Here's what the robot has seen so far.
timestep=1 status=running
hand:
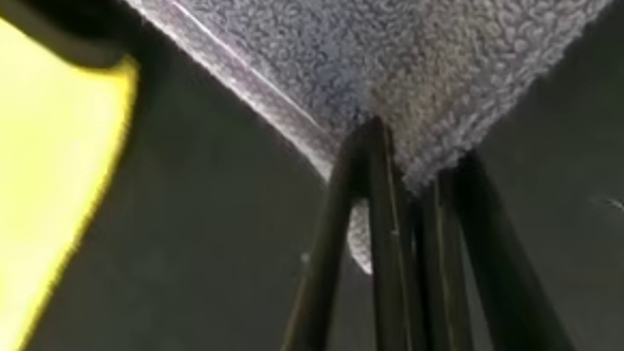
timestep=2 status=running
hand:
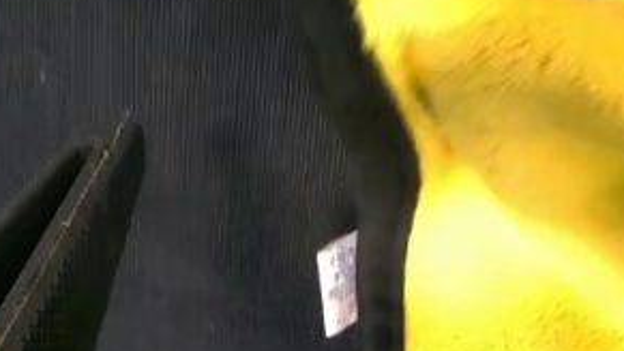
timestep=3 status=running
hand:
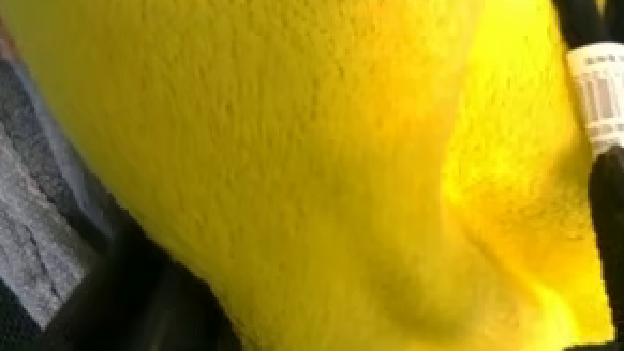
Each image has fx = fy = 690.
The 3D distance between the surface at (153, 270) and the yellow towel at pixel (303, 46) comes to 3.5cm.
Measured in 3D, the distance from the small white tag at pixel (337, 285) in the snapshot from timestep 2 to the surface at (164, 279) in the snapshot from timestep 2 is 4.3cm.
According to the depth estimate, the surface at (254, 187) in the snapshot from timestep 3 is 9.1cm from the camera.
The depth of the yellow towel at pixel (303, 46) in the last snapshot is 8.8cm.
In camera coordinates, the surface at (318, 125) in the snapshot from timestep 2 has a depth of 16.0cm.
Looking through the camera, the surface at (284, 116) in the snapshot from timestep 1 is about 15.1cm away.
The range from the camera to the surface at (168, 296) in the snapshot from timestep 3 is 8.6cm.
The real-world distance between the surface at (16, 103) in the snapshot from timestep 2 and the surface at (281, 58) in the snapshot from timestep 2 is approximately 6.3cm.
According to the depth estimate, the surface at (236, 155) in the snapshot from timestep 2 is 16.3cm from the camera.
